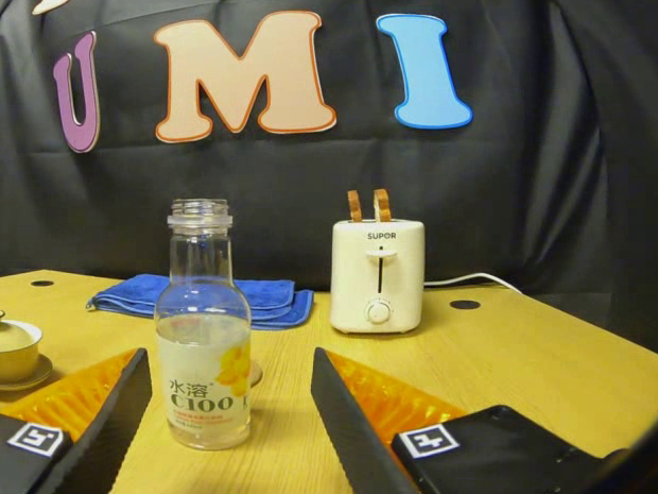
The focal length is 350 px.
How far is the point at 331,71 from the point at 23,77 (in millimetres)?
884

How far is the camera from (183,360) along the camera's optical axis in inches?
6.84

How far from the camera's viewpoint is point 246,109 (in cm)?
60.1

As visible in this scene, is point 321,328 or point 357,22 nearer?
point 321,328

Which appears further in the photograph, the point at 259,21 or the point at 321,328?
the point at 259,21

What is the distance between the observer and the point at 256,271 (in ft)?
2.207

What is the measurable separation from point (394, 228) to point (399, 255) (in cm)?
3.8

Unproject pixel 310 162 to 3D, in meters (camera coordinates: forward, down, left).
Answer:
(0.626, -0.182, 0.032)

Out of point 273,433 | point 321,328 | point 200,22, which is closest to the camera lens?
point 273,433

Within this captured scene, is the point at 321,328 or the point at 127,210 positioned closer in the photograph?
the point at 321,328

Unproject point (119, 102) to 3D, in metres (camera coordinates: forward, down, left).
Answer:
(0.587, -0.368, 0.457)

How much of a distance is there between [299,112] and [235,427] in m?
0.598

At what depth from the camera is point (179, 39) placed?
567mm

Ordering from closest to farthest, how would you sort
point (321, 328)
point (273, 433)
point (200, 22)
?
point (273, 433), point (321, 328), point (200, 22)

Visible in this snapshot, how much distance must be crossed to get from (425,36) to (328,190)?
17.48 inches

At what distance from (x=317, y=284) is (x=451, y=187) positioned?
0.343 m

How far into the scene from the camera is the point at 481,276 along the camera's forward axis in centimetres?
68.1

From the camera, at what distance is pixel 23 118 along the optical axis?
57.6cm

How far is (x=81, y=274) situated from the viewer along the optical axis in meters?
0.679

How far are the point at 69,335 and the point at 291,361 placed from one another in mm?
298

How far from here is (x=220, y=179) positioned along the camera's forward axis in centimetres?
63.0

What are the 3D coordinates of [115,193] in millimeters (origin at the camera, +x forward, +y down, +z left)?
(630, -127, 468)

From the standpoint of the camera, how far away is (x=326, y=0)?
0.565m
